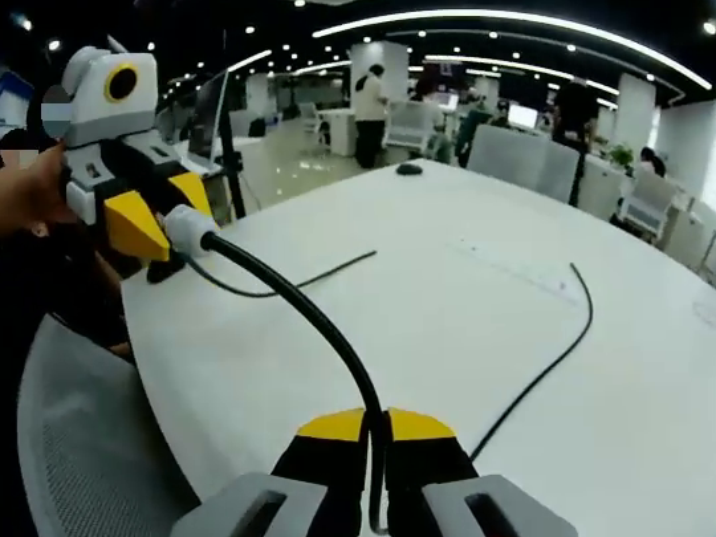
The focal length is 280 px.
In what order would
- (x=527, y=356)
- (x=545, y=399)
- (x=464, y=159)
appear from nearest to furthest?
(x=545, y=399) < (x=527, y=356) < (x=464, y=159)

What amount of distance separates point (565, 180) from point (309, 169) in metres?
3.600

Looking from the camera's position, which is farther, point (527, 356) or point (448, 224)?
point (448, 224)

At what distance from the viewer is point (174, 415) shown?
250mm

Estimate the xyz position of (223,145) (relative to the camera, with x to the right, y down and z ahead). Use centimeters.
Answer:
(-38.3, -35.1, 67.9)

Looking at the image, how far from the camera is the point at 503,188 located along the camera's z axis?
88.6cm

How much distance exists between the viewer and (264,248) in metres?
0.554

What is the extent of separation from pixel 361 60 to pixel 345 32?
776 millimetres

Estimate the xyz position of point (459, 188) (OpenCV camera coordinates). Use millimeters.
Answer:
(330, -262, 853)

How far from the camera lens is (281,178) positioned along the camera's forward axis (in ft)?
11.891

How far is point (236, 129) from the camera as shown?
2.730 m

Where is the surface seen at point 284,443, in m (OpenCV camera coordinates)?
(-0.076, 0.178, 0.240)

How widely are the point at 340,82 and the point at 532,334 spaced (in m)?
6.554

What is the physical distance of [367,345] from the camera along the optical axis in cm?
35.1

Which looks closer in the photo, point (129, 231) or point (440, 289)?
point (129, 231)

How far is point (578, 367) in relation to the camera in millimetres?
286

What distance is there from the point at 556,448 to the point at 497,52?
266.19 inches

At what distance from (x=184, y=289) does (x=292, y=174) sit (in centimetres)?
359.3

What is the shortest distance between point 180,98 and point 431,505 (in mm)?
6337

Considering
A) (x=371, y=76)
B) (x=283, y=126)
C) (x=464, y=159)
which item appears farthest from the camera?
(x=283, y=126)

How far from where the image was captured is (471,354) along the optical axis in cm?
33.0

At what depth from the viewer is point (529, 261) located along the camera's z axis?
50.2cm
